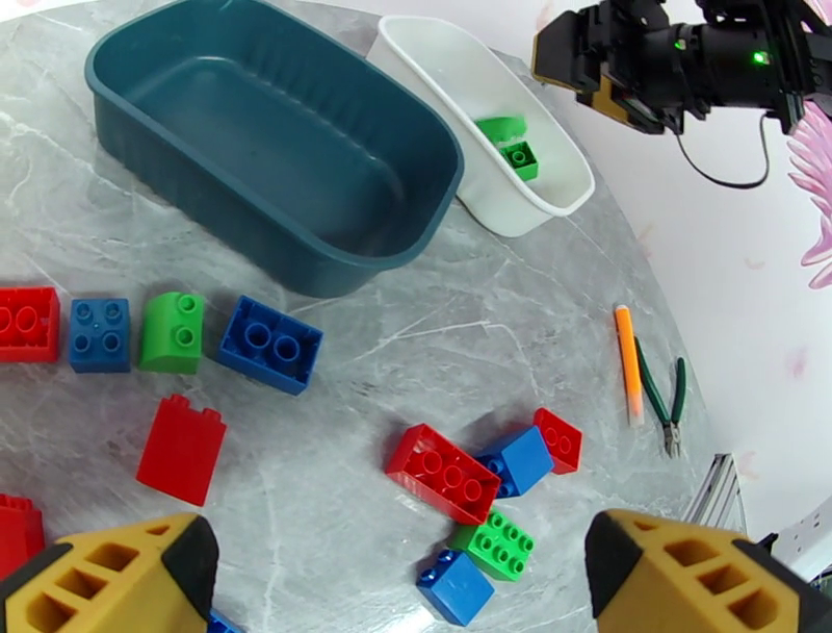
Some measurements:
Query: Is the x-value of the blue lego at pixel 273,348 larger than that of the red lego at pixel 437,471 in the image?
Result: No.
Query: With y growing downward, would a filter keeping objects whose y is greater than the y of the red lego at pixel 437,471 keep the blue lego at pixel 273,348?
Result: No.
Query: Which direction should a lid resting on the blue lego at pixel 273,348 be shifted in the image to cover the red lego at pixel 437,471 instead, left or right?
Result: Right.
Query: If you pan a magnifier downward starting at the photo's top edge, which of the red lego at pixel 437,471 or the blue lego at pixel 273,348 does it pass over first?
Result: The blue lego.
